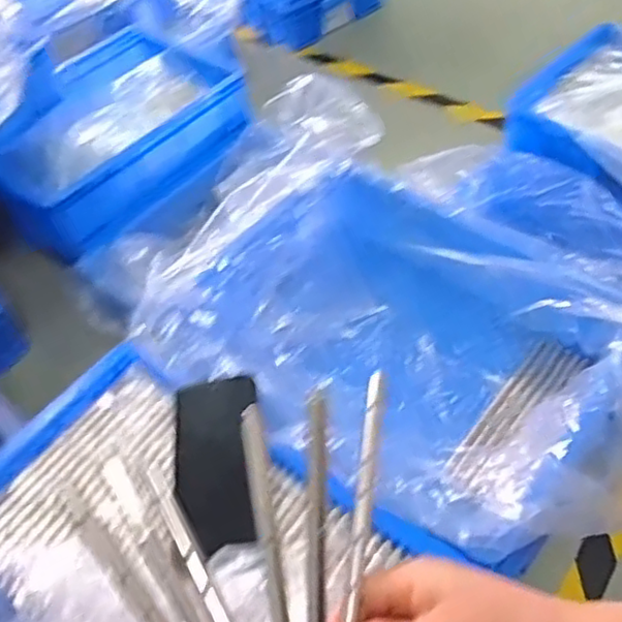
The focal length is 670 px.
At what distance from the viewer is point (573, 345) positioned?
71.0cm

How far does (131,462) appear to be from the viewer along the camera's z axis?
24.51 inches

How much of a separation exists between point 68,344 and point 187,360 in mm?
601

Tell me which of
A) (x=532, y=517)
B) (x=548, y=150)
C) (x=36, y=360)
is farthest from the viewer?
(x=36, y=360)

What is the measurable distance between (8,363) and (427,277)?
67.6 cm

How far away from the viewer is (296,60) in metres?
1.58

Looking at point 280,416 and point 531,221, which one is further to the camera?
point 531,221

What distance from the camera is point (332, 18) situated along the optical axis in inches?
65.17

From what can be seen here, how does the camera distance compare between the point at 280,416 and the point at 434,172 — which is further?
the point at 434,172

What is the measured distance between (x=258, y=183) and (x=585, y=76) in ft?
1.97

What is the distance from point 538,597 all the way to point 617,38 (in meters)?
1.08

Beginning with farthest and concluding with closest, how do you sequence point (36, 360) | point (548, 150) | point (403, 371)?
point (36, 360) → point (548, 150) → point (403, 371)

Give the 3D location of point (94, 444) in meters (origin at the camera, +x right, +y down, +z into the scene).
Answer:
(-0.196, 0.121, 0.625)

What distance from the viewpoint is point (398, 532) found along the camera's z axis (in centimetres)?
52.7

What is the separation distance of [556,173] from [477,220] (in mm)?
138

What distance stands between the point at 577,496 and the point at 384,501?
6.23 inches

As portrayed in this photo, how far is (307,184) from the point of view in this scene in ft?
2.62

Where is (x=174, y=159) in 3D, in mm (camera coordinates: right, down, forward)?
(-229, -254, 1131)

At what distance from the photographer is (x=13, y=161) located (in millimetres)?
1088

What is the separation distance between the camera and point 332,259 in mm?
830

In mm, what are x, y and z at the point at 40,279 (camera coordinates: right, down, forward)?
(-457, -54, 1159)

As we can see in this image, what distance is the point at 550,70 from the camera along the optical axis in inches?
46.20

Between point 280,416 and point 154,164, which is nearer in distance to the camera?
point 280,416
